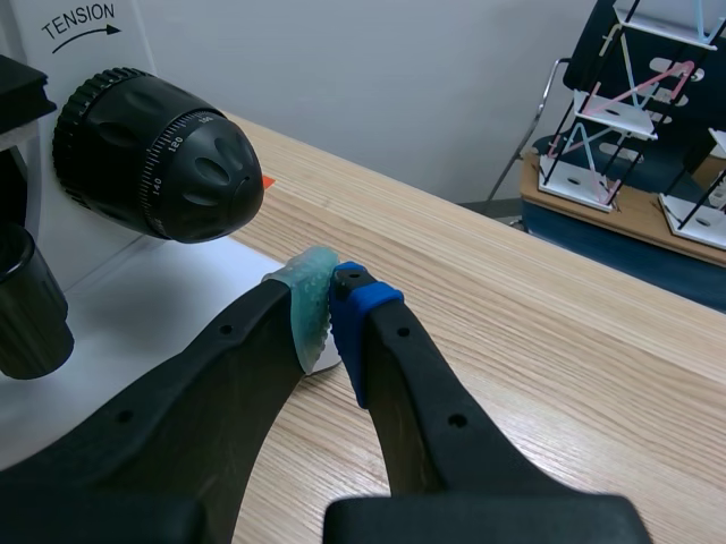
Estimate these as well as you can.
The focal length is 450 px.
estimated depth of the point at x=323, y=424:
232mm
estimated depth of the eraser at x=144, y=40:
not in frame
